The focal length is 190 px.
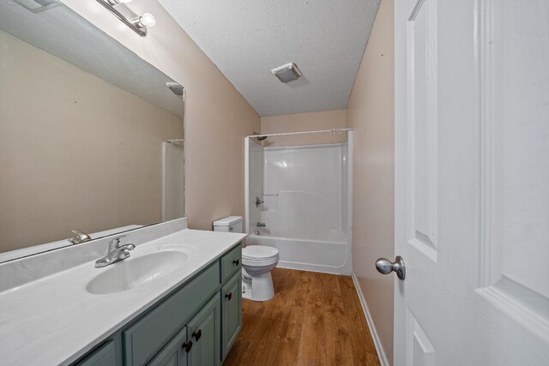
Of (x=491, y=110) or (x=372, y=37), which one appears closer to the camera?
(x=491, y=110)

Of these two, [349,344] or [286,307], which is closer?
[349,344]

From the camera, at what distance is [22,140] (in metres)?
0.71

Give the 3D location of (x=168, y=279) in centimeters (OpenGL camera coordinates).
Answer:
(-41, -38, -75)

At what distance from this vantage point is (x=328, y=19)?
1.39 m

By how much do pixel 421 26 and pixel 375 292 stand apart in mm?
1563

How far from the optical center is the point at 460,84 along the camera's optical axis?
1.06 feet

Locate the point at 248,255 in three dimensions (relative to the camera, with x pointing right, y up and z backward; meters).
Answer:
(-0.25, -0.69, -1.84)

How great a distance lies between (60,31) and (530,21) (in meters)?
1.45

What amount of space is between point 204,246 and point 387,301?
3.75ft

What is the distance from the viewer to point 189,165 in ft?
4.95

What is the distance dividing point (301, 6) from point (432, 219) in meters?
1.55

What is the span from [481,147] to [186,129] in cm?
160

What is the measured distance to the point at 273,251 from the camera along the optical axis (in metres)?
1.94

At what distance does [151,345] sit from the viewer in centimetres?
65

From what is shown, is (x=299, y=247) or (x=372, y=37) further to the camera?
(x=299, y=247)

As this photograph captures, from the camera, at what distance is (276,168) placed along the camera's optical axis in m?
3.29

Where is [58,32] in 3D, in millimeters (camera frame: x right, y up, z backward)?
(-928, 649, -822)

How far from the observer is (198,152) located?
1.62m

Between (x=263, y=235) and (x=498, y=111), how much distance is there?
2929mm

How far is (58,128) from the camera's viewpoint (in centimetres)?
80

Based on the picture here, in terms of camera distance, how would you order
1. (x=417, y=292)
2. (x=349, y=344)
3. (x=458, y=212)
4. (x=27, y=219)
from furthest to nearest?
(x=349, y=344) → (x=27, y=219) → (x=417, y=292) → (x=458, y=212)

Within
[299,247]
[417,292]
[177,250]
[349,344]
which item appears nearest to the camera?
[417,292]
